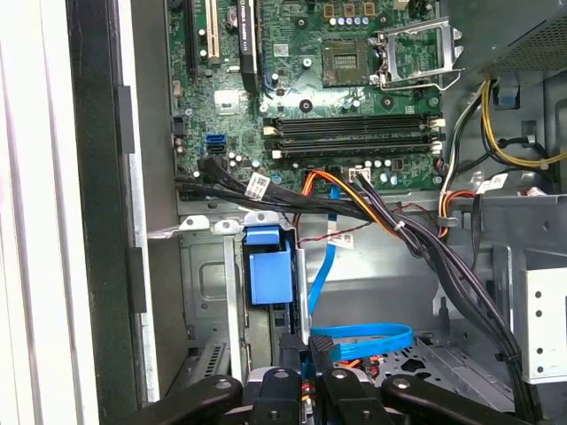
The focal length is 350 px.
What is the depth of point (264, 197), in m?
0.254
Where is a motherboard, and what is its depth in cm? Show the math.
Position in the image: (278, 93)
Endpoints: (172, 95), (439, 95)
Apparent span = 439 − 172 = 267 px
Physical span ≈ 24.4 cm
Depth = focal length × physical span / apparent span = 350 × 24.4 / 267 = 32.0 cm
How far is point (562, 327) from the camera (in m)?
0.183
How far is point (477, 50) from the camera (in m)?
0.277
